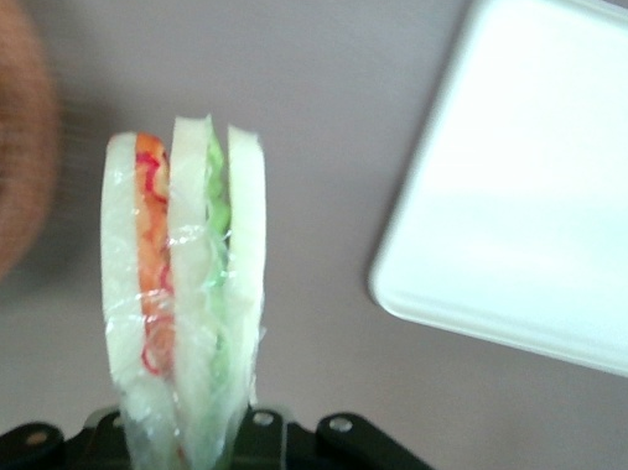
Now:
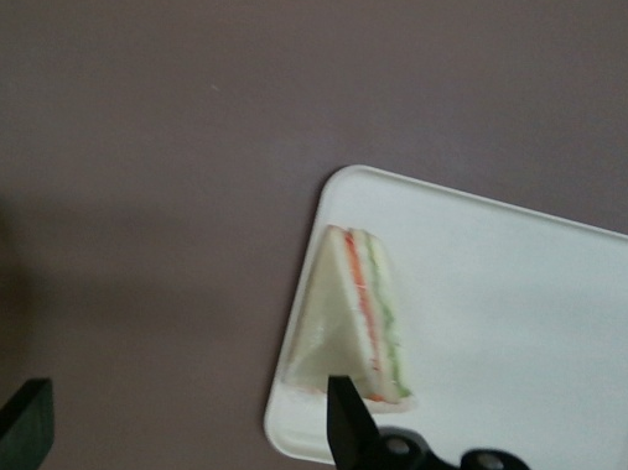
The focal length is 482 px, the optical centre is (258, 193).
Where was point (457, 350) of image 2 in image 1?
[598, 211]
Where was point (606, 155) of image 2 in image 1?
out of view
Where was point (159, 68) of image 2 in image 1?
out of view
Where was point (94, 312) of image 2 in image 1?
hidden
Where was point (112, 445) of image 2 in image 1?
hidden
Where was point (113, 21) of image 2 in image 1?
out of view
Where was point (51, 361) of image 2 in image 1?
hidden
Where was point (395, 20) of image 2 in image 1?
out of view
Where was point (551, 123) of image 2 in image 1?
out of view
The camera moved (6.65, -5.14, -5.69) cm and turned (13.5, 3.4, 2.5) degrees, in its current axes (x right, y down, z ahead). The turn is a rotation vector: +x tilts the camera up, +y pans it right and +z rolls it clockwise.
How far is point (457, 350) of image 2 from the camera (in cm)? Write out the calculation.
Same point in image 1: (598, 211)
Lens distortion: small
Corrected for the turn = (598, 211) rotated by (-13.5, -3.4, -2.5) degrees = (570, 310)
Parallax in x = 570 - 457 = 113 px
Pixels from centre = 570 - 258 = 312 px
Depth = (focal length * move right - pixels from centre * move ahead) / parallax = (482 * 6.65 - 312 * (-5.69)) / 113 = (3205.3 - (-1775.28)) / 113 = 4980.58 / 113 = 44.1 cm
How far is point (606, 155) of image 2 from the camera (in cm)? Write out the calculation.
Same point in image 1: out of view, so can't triangulate
Estimated depth ≈ 45.3 cm
